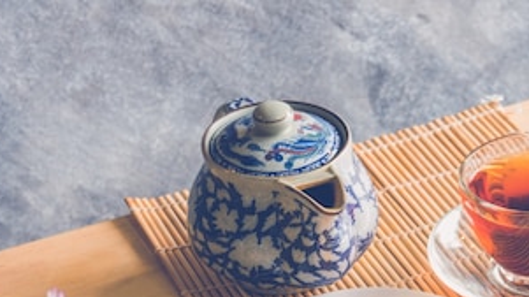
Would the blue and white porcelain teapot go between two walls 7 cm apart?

no

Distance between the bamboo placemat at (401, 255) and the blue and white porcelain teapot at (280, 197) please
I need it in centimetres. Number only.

12

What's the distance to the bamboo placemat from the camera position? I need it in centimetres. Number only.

125

